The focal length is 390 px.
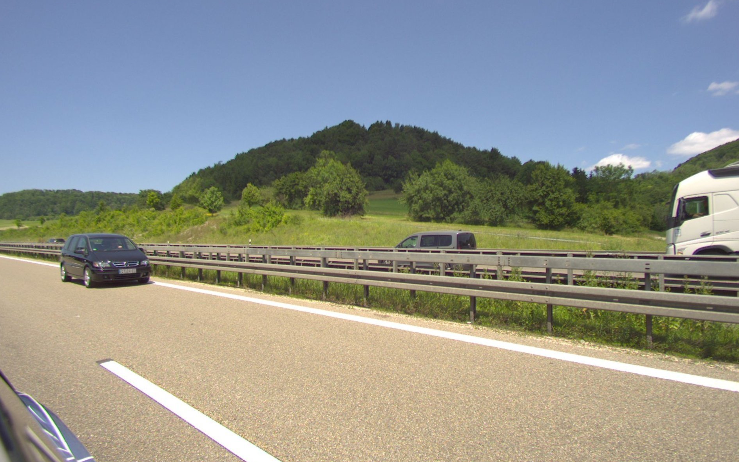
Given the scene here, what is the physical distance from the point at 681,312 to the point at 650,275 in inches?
25.6

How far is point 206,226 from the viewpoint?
69.8 metres

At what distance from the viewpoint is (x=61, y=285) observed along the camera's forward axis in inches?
498

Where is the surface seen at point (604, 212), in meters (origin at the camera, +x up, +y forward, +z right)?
(2.53, 57.21, 34.04)

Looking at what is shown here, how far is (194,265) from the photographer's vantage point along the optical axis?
13.5 meters

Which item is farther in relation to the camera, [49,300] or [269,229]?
[269,229]

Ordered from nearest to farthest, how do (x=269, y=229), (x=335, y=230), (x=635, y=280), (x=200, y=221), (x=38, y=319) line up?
(x=635, y=280) < (x=38, y=319) < (x=335, y=230) < (x=269, y=229) < (x=200, y=221)

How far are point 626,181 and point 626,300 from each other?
222 feet

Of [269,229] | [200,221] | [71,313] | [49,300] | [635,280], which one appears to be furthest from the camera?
[200,221]

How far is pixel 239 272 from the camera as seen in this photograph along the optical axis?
38.2 feet

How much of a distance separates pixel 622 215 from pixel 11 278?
221ft

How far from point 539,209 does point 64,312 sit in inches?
2405

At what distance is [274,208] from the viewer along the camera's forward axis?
5703 centimetres

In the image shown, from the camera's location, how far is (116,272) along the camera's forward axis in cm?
1225

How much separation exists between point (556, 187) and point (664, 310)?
58579mm

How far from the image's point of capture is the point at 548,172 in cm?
6016

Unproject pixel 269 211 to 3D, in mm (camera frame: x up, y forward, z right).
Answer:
(2780, 55552, -14327)

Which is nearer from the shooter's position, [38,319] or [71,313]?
[38,319]

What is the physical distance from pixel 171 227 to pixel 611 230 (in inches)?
2909

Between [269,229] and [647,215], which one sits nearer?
[269,229]

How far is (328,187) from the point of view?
70528 millimetres

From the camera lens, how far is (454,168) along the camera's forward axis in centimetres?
6575

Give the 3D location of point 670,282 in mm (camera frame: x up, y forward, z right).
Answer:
(-796, 6253, 4743)
